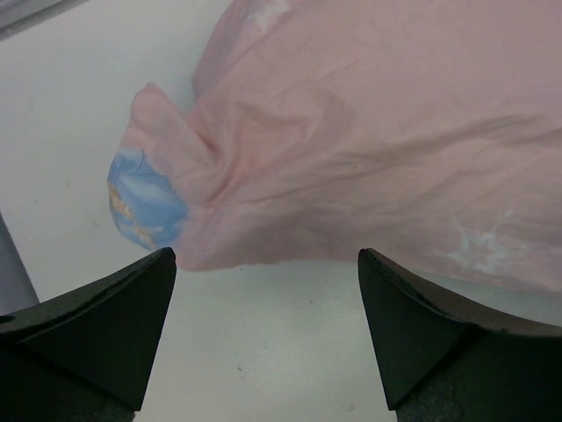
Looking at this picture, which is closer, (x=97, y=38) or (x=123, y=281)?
(x=123, y=281)

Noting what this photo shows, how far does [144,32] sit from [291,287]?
13.58 inches

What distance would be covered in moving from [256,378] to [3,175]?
380 mm

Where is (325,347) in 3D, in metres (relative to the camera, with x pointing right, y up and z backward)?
(0.049, -0.151, -0.391)

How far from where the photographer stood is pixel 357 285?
391 millimetres

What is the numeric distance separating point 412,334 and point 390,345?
0.068ft

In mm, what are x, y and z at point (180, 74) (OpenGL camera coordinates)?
(-119, 164, -398)

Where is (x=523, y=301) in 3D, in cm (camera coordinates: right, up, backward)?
(27.5, -9.9, -38.8)

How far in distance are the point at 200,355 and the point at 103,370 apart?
1.093 feet

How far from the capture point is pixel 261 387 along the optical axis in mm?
392

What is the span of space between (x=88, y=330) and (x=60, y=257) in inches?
15.06

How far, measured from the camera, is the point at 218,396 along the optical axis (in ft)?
1.291

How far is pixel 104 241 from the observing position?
0.397 meters

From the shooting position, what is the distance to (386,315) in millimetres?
111

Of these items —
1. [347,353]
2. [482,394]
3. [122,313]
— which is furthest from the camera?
[347,353]

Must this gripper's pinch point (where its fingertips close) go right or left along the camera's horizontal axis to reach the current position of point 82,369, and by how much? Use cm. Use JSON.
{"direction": "left", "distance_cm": 4.2}

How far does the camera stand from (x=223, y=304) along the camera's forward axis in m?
0.394

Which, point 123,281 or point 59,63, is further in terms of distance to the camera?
point 59,63

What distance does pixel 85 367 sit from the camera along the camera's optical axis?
3.13 inches

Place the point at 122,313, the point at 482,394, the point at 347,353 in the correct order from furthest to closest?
the point at 347,353 → the point at 122,313 → the point at 482,394

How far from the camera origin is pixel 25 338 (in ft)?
0.201

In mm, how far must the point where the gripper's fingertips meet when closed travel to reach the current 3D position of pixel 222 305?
267

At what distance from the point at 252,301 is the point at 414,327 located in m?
0.320

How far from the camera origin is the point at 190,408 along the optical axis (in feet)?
1.295

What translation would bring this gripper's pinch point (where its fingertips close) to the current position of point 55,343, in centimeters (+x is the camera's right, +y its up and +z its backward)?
(-4.1, -0.9, 8.0)

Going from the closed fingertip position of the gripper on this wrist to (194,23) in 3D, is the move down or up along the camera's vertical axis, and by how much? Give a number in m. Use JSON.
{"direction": "up", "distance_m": 0.242}

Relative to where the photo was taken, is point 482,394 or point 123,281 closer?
point 482,394
